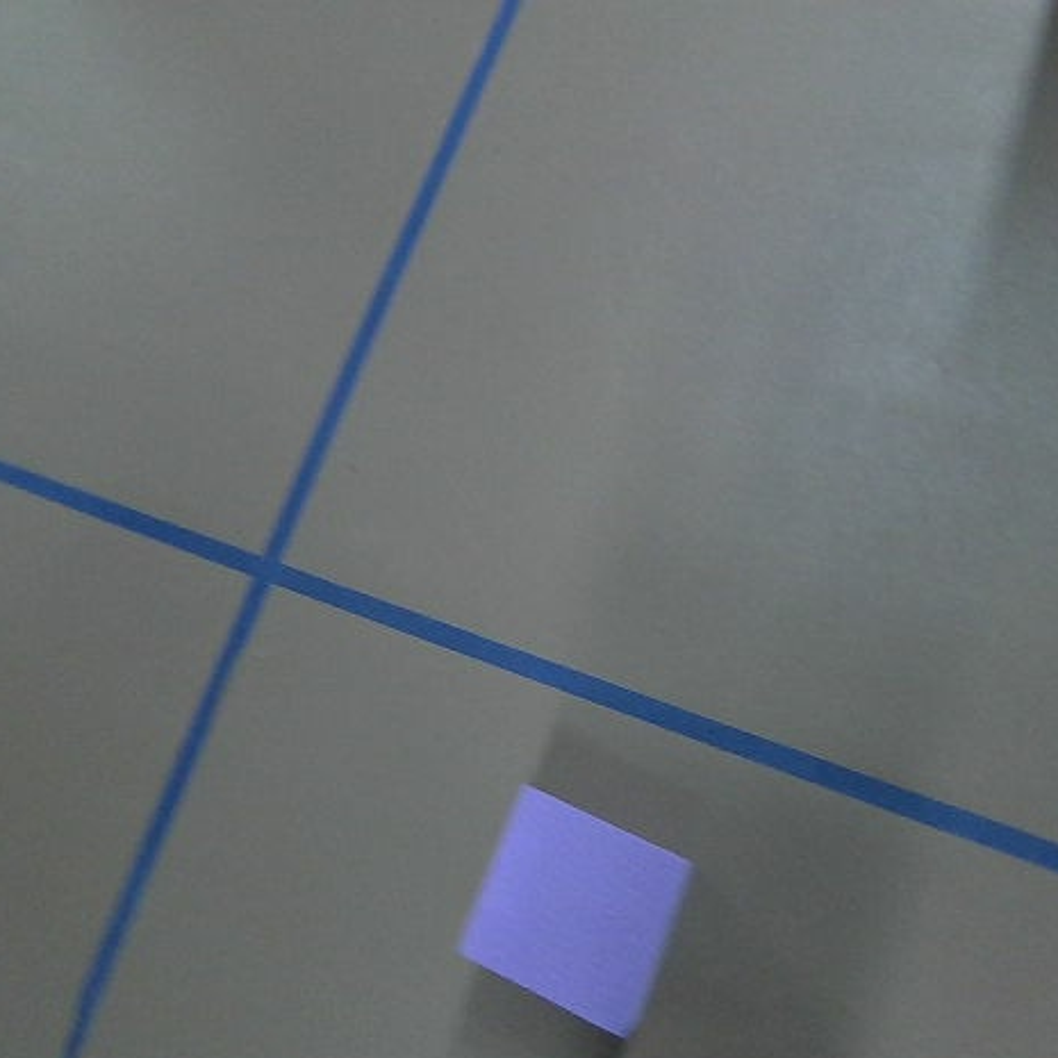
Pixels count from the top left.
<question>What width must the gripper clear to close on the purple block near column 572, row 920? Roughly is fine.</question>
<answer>6 cm</answer>
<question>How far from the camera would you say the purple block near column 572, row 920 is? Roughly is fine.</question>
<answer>35 cm</answer>
